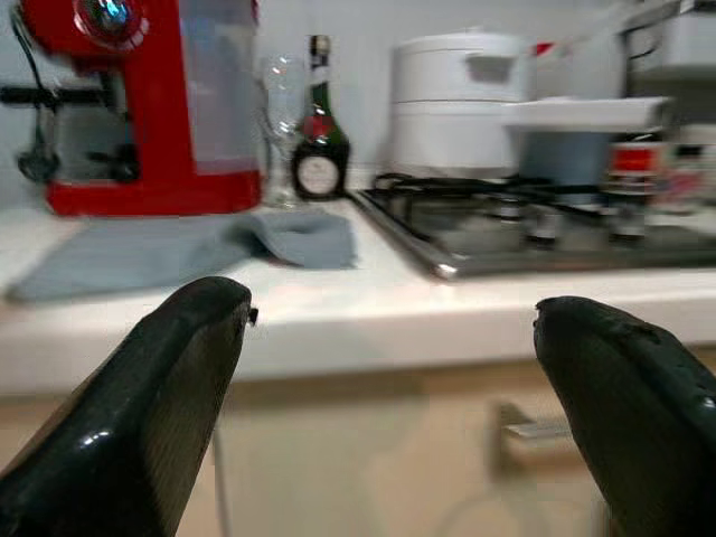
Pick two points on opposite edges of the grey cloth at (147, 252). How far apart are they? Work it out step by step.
Physical size ≈ 26.4 cm
Endpoints: (35, 265), (352, 229)
Apparent size = √((352 − 35)² + (265 − 229)²) = 319 px
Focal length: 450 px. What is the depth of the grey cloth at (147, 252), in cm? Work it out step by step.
Distance from the camera = focal length × physical size ÷ apparent size = 450 × 26.4 ÷ 319 = 37.2 cm
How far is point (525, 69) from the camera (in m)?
0.55
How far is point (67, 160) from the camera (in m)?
0.62
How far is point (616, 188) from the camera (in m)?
0.65
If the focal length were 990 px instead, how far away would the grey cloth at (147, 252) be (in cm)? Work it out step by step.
Distance from the camera = focal length × physical size ÷ apparent size = 990 × 26.4 ÷ 319 = 81.9 cm
